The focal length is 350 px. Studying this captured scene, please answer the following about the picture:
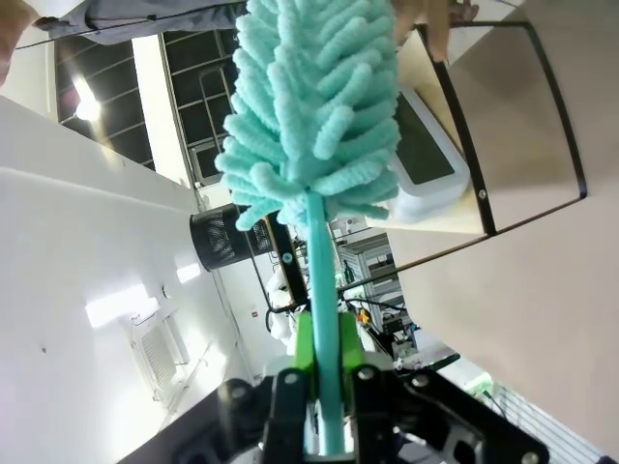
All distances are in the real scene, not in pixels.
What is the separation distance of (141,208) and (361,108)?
4.160m

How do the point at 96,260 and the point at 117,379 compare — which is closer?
the point at 117,379

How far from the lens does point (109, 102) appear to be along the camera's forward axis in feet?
16.152

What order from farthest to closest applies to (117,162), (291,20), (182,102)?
1. (182,102)
2. (117,162)
3. (291,20)

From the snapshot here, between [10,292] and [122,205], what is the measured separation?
78.61 inches

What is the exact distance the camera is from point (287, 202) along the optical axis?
0.470ft

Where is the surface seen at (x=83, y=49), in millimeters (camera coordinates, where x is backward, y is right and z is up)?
(-4593, -4019, 3361)

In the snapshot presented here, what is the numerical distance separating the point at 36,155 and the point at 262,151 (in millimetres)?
2576

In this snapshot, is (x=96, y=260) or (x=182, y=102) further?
(x=182, y=102)

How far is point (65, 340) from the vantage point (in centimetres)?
173.9

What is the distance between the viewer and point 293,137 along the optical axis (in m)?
0.133

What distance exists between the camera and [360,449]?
3.29 inches

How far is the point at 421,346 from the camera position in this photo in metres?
2.519

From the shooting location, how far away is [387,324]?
2478mm

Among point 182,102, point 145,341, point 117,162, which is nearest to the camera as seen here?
point 145,341

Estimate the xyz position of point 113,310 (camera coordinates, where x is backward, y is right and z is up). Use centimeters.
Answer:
(-247.2, -159.2, -58.1)

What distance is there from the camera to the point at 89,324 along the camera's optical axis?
2.073 meters

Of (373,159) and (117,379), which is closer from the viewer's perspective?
(373,159)

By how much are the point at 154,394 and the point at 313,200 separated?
309.7 cm

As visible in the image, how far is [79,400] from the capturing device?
5.386 ft

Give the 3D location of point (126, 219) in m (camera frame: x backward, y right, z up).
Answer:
(-3.244, -1.896, 0.198)

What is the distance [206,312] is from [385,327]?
3.256m

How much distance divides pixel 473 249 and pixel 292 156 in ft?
1.856
